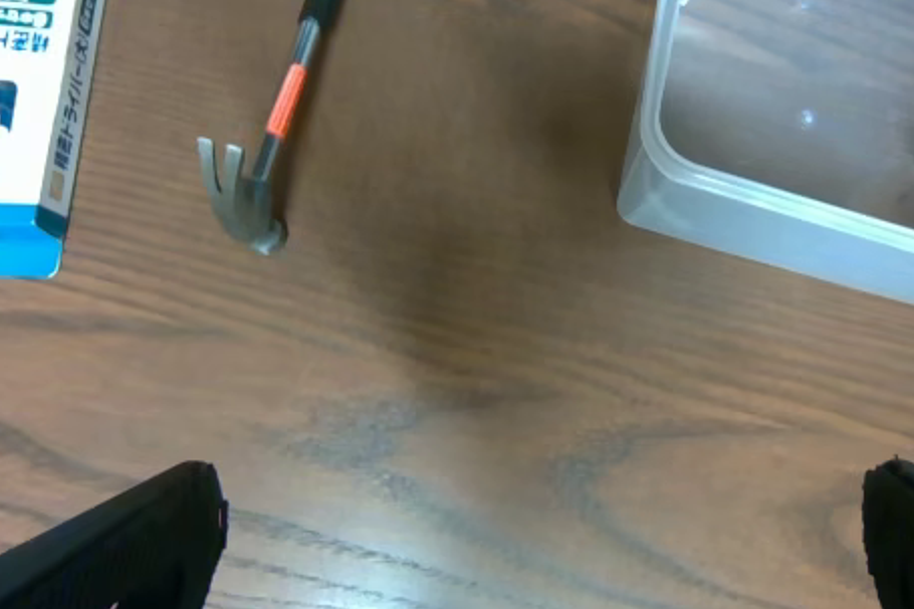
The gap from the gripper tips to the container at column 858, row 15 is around thirty-five centimetres.
